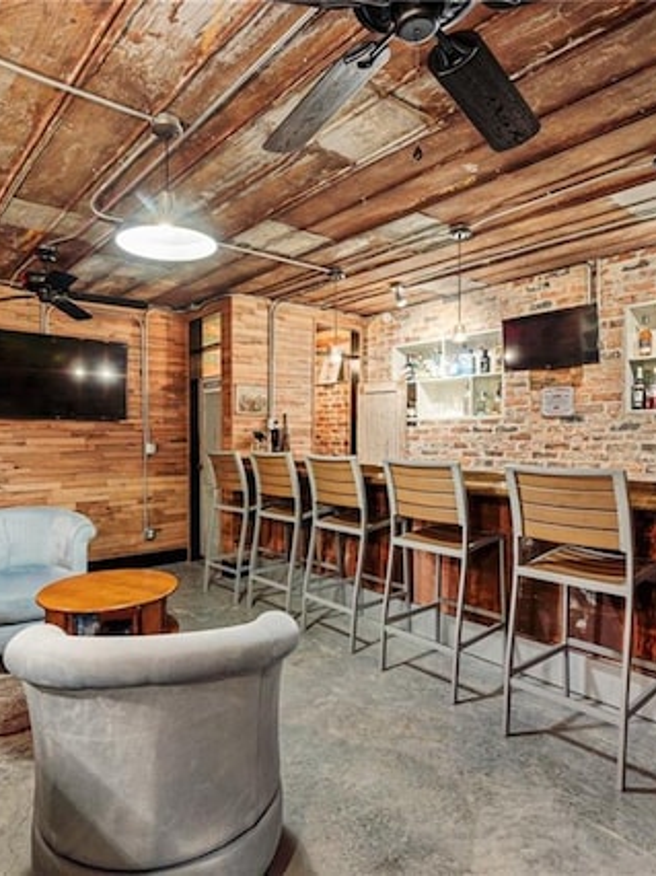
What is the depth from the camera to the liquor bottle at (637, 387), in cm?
419.5
